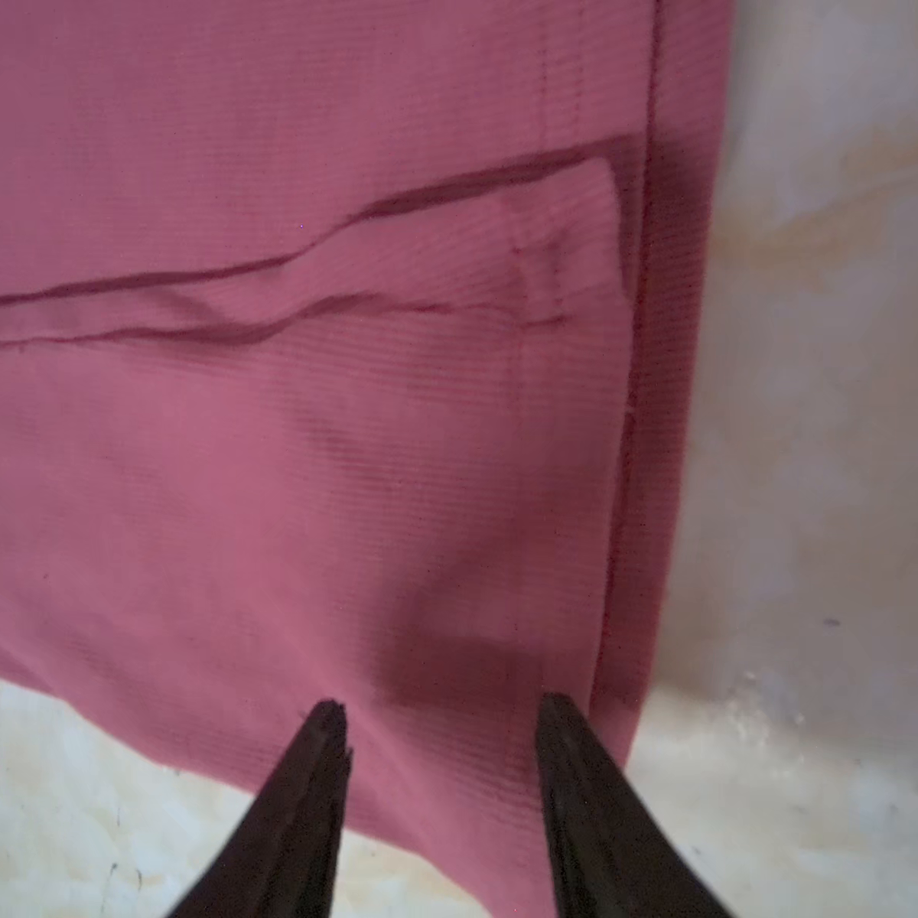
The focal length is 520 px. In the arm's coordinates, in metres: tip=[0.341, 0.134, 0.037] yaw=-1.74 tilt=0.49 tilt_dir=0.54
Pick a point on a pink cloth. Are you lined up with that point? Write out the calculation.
Pink cloth: at (183, 399)
Going straight down, the gripper lands at: (461, 689)
Gap right in the picture ≈ -0.061 m
Gap up in the picture ≈ 0.059 m
Picture right, in the arm's axes = (cos(yaw), sin(yaw)) = (cos(-1.74), sin(-1.74)) = (-0.168, -0.986)
Picture up, in the arm's axes = (-sin(yaw), cos(yaw)) = (0.986, -0.168)
Move = gap right × picture right + gap up × picture up = -0.061 × (-0.168, -0.986) + 0.059 × (0.986, -0.168) = (0.068, 0.050) m
Target = tip + move = (0.341, 0.134) + (0.068, 0.050) = (0.409, 0.184) m
Distance to move = √(0.068² + 0.050²) = 0.084 m
Lined up (within 0.02 m)? 0.084 ≥ 0.02, so no
